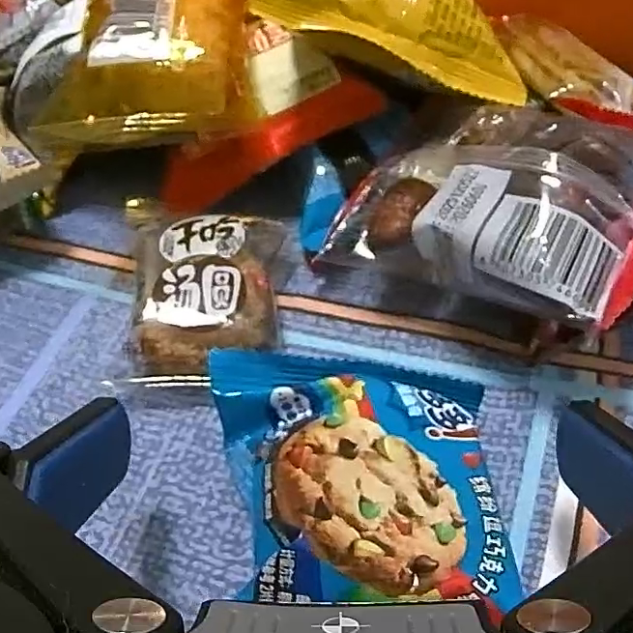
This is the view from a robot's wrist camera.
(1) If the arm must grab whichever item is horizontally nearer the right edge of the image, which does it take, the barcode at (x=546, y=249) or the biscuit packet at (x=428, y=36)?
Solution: the barcode
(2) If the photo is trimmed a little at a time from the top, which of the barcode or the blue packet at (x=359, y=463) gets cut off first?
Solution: the barcode
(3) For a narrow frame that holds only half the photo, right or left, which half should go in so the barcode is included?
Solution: right
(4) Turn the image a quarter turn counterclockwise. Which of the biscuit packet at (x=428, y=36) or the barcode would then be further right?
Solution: the barcode
